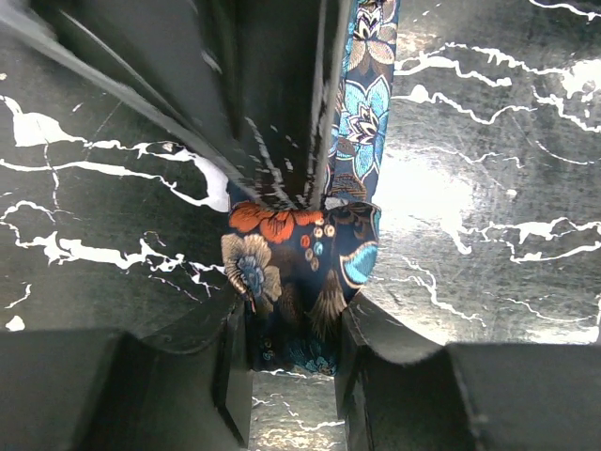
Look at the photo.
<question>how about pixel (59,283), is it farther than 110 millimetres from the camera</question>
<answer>Yes</answer>
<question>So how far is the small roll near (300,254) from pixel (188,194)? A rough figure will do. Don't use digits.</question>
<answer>Seventy-four millimetres</answer>
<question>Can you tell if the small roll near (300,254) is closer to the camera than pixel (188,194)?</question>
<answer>Yes</answer>
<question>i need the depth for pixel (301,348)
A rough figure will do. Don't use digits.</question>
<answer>One hundred millimetres</answer>
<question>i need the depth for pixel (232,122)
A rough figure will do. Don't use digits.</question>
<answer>Eighty millimetres</answer>
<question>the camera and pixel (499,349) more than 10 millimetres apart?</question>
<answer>Yes</answer>
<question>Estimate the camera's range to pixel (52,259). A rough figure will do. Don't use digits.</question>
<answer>One hundred forty-eight millimetres</answer>
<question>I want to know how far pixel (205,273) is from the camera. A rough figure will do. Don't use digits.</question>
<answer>One hundred fifty-three millimetres</answer>
